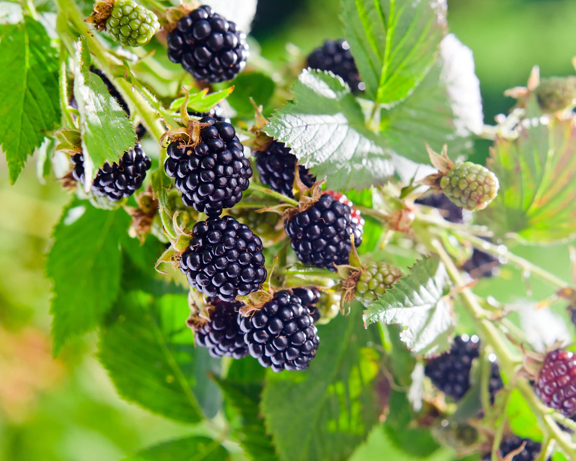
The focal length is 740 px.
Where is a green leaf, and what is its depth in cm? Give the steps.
Location: (84, 268)
Edge pixels: (56, 353), (95, 208)
Apparent size = √((95 - 56)² + (353 - 208)²) = 150 px
Actual size ≈ 4.8 cm
Depth = focal length × actual size / apparent size = 740 × 4.8 / 150 = 23.7 cm
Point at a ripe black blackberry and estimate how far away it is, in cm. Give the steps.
Location: (210, 169)
Edge pixels: (208, 215), (212, 118)
Apparent size = √((212 - 208)² + (215 - 118)²) = 97 px
Actual size ≈ 2.2 cm
Depth = focal length × actual size / apparent size = 740 × 2.2 / 97 = 16.8 cm
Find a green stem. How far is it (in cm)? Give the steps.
Location: (273, 194)
Edge pixels: (250, 185), (297, 204)
Apparent size = √((297 - 250)² + (204 - 185)²) = 51 px
Actual size ≈ 1.2 cm
Depth = focal length × actual size / apparent size = 740 × 1.2 / 51 = 17.4 cm
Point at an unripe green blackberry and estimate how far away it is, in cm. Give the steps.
Location: (470, 186)
Edge pixels: (440, 180), (498, 191)
Apparent size = √((498 - 440)² + (191 - 180)²) = 59 px
Actual size ≈ 1.5 cm
Depth = focal length × actual size / apparent size = 740 × 1.5 / 59 = 18.8 cm
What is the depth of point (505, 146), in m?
0.224
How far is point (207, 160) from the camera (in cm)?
16.7
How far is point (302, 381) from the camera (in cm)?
22.3
